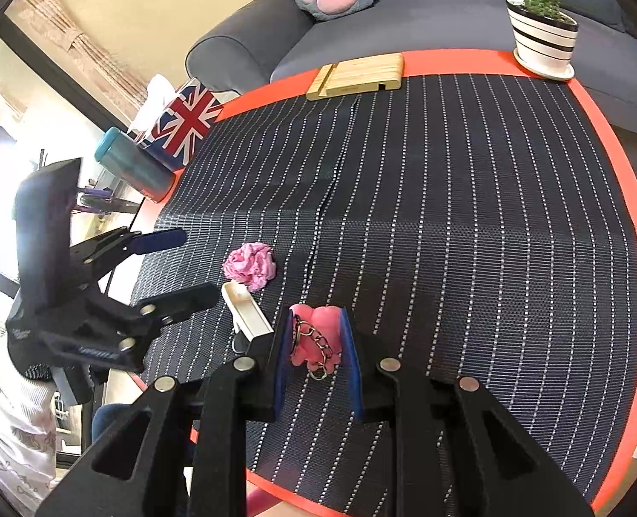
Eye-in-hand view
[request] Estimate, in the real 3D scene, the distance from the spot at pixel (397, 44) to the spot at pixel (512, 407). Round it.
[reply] 22 in
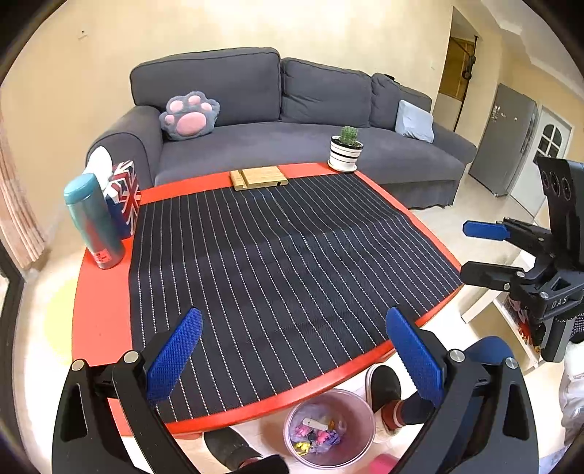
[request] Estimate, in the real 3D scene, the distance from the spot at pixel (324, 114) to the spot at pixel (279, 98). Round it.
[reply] 11 in
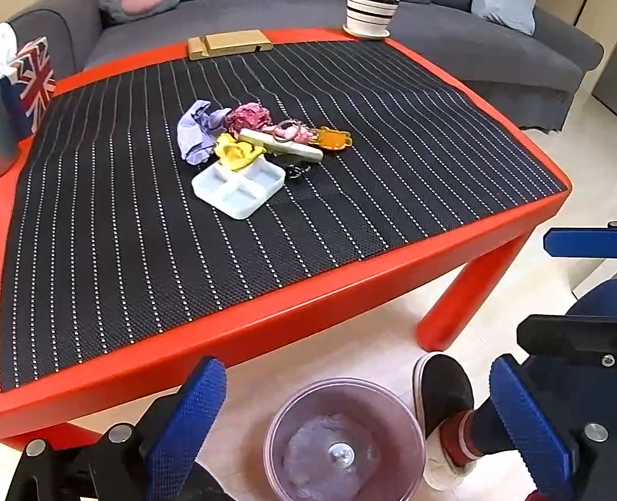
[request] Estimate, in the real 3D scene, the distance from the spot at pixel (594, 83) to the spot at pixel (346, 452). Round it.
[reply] 149 in
